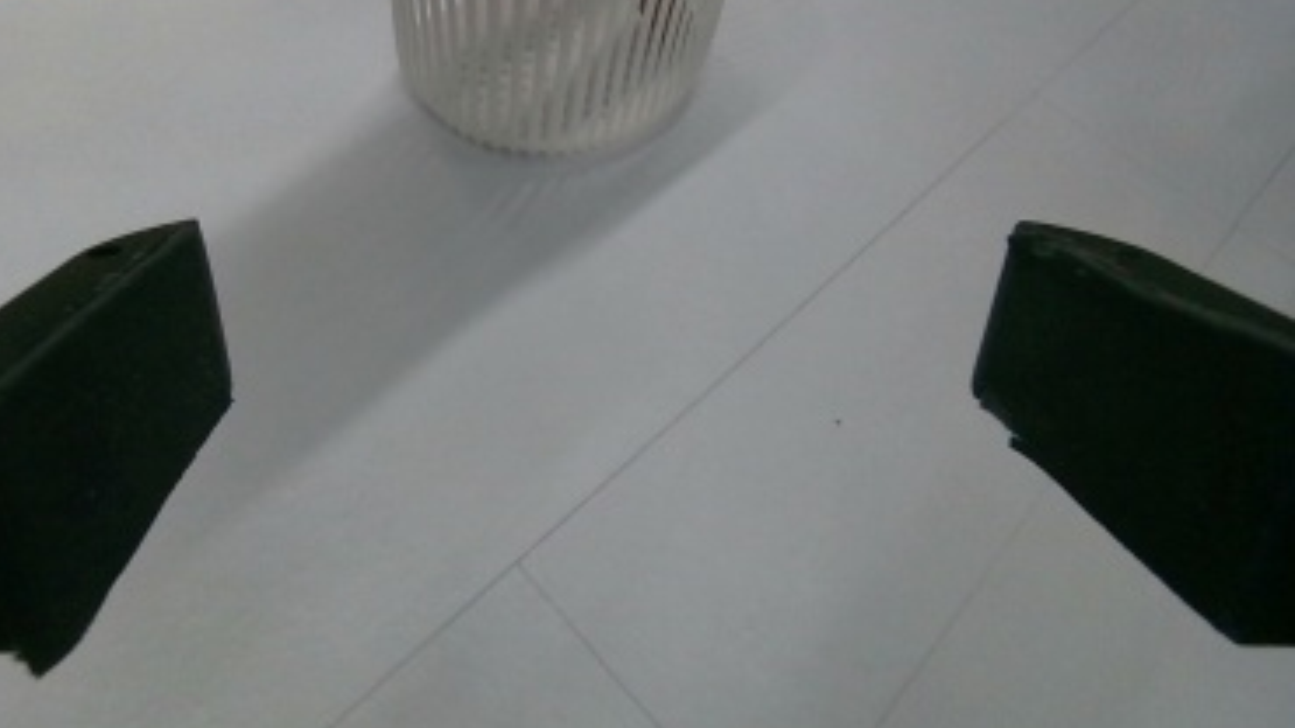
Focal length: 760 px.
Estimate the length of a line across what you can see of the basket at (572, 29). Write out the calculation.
Physical size ≈ 11.4 cm
Edge pixels: (393, 26), (715, 26)
Size in the image = 715 − 393 = 322 px
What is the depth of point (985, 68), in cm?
33.9
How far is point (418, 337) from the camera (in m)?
0.239
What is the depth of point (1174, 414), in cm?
6.8
